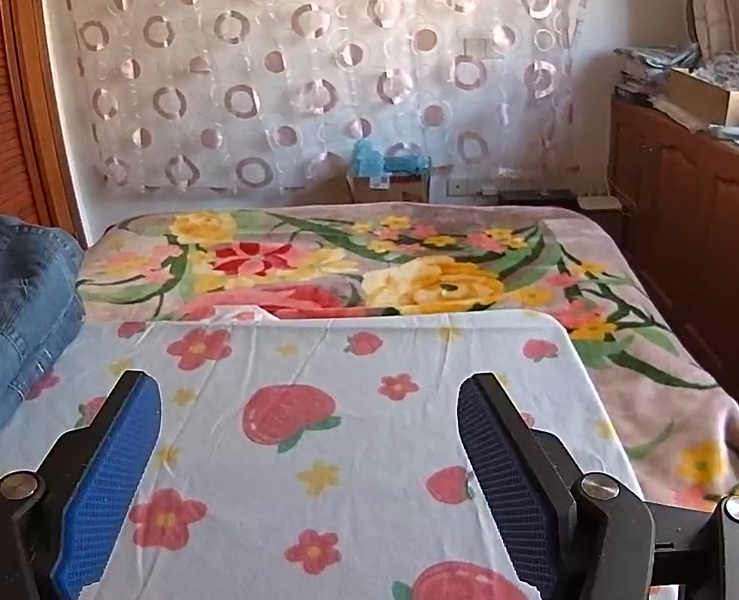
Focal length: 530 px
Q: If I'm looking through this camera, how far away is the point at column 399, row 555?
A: Somewhere near 8.8 inches.
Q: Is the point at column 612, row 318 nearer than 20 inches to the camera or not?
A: No.
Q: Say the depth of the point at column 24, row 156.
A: 46.7 inches.
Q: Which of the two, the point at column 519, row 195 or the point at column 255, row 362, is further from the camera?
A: The point at column 519, row 195, I'd say.
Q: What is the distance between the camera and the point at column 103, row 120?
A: About 81.5 inches.
